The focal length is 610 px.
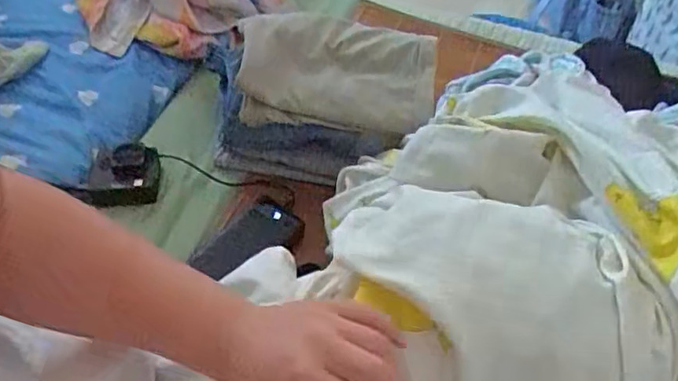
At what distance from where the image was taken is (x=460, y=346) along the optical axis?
1.376 feet

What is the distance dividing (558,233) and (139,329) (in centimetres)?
31.3

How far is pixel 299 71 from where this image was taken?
78.8 centimetres

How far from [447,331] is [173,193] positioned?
473mm

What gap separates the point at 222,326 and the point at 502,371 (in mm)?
190

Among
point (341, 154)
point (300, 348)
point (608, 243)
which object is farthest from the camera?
point (341, 154)

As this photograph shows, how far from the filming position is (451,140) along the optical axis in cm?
61.9

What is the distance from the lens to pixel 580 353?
0.417 m

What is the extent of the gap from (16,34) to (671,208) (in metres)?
0.947

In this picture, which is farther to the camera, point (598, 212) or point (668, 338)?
point (598, 212)

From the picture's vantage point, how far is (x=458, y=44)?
1072 millimetres

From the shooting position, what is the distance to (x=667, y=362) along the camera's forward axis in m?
0.448

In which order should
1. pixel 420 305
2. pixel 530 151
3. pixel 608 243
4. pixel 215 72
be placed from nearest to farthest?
pixel 420 305 < pixel 608 243 < pixel 530 151 < pixel 215 72

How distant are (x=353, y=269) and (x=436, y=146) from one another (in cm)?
23.2

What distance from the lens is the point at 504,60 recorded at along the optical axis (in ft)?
2.977

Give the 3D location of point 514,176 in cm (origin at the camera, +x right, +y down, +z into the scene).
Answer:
(16.9, -1.4, 59.4)

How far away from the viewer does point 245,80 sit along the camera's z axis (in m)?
0.775

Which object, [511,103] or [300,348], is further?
[511,103]

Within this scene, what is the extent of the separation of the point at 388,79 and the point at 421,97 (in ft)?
0.179

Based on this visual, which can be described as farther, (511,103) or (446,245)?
(511,103)

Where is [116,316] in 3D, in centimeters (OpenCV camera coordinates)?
(-14.2, 8.0, 39.3)

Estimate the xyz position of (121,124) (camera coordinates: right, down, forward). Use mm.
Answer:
(-318, -97, 883)

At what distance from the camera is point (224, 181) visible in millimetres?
802
